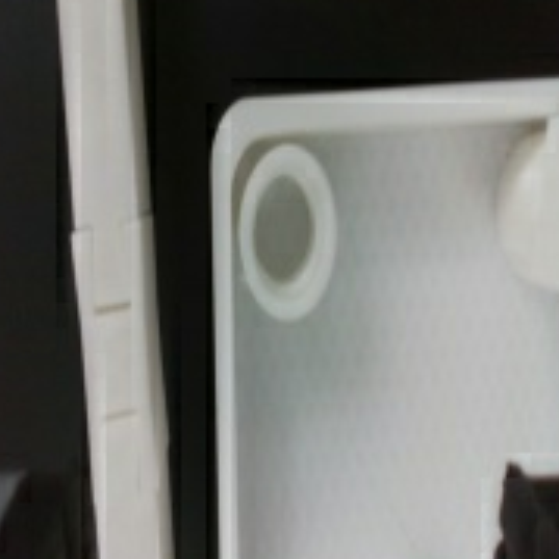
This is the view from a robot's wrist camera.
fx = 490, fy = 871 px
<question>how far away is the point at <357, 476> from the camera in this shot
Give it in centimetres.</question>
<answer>Around 20.2 cm.</answer>
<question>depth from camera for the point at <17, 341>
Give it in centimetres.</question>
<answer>Around 18.7 cm.</answer>
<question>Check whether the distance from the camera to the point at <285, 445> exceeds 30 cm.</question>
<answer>No.</answer>
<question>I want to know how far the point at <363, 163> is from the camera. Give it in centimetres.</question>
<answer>Around 19.4 cm.</answer>
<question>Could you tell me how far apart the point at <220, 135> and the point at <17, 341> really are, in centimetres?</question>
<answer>Around 9.4 cm.</answer>
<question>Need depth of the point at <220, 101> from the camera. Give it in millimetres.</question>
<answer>Around 188 mm.</answer>
